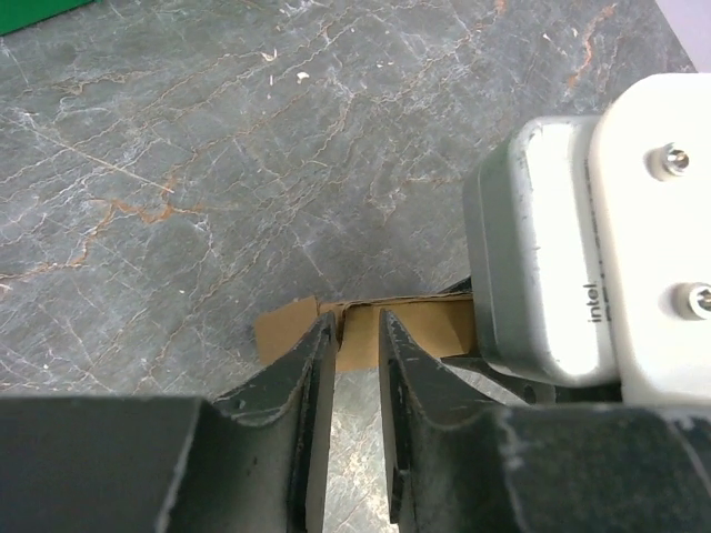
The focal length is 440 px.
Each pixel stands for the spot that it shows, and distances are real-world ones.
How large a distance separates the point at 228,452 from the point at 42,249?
0.754ft

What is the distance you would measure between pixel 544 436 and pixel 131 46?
1.000 feet

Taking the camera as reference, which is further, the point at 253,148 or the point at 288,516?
the point at 253,148

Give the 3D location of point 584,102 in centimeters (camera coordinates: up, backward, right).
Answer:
(16.0, -41.8, 21.5)

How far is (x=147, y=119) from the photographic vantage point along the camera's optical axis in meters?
0.248

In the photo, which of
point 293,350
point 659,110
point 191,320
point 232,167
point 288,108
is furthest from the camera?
point 288,108

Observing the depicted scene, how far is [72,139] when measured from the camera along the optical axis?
0.230 meters

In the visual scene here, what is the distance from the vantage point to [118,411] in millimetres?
33

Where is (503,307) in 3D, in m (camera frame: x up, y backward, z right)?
(-0.007, -0.072, 0.023)

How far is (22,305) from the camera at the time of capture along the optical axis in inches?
8.04

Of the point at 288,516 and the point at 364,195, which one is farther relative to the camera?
the point at 364,195

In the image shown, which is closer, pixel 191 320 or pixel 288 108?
pixel 191 320

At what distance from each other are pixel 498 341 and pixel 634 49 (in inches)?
21.82

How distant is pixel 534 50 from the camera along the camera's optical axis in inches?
16.04

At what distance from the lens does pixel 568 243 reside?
63 millimetres

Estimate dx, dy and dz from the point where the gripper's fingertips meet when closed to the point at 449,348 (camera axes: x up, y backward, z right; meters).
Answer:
(-0.015, -0.039, 0.040)

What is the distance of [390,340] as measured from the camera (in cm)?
11.7

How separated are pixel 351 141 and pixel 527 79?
20.0 cm

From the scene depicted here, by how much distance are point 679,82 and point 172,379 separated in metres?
0.230

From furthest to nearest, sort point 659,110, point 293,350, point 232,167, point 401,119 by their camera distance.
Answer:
point 401,119
point 232,167
point 293,350
point 659,110

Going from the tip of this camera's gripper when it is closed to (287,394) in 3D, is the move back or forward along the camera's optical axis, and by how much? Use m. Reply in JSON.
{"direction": "back", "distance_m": 0.069}

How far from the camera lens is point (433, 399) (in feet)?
0.256

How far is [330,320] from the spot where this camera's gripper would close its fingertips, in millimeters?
13

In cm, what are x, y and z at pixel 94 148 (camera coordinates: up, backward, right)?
(6.5, -23.4, -14.5)

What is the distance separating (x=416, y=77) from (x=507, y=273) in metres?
0.308

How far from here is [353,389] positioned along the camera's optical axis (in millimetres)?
258

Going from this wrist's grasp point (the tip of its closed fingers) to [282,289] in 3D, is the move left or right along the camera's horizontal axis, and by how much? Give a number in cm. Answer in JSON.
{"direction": "left", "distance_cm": 4.4}
